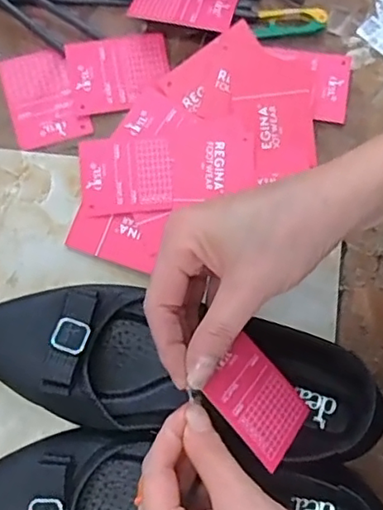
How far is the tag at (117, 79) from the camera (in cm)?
44.2
